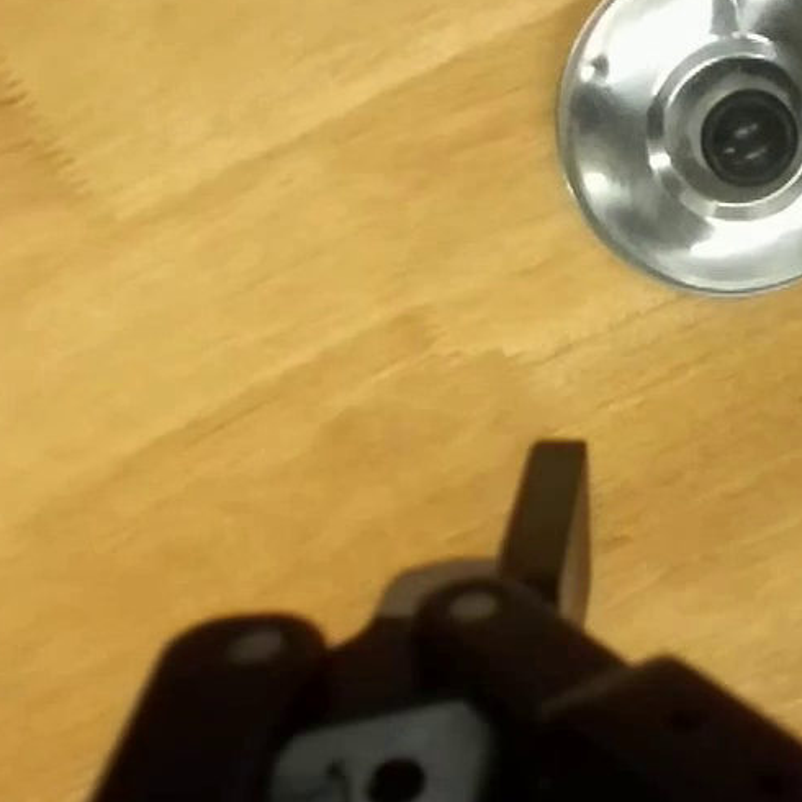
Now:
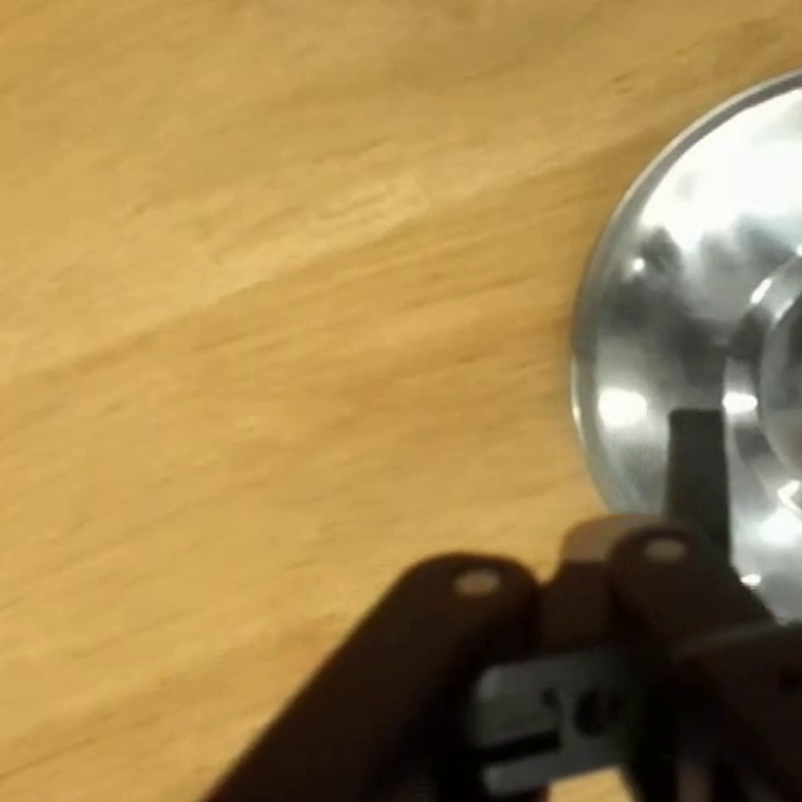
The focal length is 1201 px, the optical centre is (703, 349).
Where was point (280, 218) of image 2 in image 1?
[379, 59]
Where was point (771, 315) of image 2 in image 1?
[669, 94]
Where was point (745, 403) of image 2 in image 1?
[657, 147]
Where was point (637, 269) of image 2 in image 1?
[591, 74]
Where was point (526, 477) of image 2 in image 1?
[533, 209]
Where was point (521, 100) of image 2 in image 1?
out of view
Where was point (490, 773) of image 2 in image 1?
on the gripper
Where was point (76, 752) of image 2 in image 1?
[271, 403]
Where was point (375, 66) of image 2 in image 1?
out of view
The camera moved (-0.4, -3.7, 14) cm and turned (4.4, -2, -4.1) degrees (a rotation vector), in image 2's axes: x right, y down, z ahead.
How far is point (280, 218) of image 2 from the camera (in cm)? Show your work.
Match in image 1: (379, 59)
Lens distortion: small
Without the rotation = (379, 59) rotated by (-4.4, 2, 4.1) degrees = (446, 137)
Parallax in x = 446 − 280 = 166 px
Pixels from centre = 446 − 703 = -257 px
Depth = (focal length × move right − pixels from centre × move ahead) / parallax = (1201 × (-0.4) − (-257) × 14) / 166 = (-480.4 − (-3598)) / 166 = 3117.6 / 166 = 18.8 cm
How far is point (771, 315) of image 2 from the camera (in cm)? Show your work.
Match in image 1: (669, 94)
Lens distortion: small
Without the rotation = (669, 94) rotated by (-4.4, 2, 4.1) degrees = (726, 189)
Parallax in y = 189 − 315 = -126 px
Pixels from centre = 189 − 349 = -160 px
Depth = (focal length × move down − pixels from centre × move ahead) / parallax = (1201 × (-3.7) − (-160) × 14) / (-126) = (-4443.7 − (-2240)) / (-126) = -2203.7 / (-126) = 17.5 cm
